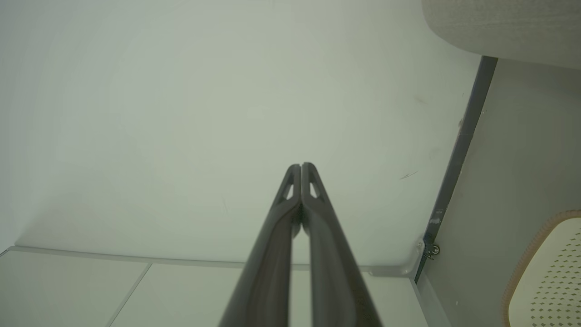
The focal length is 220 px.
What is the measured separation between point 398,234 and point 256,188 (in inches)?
24.79

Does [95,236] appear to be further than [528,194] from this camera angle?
Yes

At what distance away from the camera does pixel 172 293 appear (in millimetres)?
944

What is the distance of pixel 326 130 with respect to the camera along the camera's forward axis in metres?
0.723

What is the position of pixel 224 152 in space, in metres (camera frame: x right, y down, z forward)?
(-0.234, -0.101, 0.778)

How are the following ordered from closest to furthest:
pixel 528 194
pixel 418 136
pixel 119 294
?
pixel 528 194 → pixel 418 136 → pixel 119 294

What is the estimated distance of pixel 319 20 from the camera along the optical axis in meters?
0.563

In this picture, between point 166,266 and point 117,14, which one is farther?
point 166,266

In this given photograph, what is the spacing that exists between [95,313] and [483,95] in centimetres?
156.7

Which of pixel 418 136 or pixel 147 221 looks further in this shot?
pixel 147 221

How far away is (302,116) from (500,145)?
22.17 inches

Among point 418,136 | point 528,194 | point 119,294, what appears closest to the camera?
point 528,194

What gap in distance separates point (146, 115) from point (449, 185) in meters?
1.073

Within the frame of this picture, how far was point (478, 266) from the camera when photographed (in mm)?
687

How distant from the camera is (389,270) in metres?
1.025

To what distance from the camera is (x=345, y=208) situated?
89.1 centimetres

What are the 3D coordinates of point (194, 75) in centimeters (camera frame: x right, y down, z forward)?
(-28.1, -30.9, 64.5)

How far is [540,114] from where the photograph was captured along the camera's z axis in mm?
486

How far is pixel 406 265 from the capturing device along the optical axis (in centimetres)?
100.7

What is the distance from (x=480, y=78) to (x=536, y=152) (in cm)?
25.3

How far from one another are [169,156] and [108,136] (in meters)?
0.213

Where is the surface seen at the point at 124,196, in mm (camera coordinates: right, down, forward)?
(-687, 63, 905)

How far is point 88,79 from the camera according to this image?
66.1 centimetres
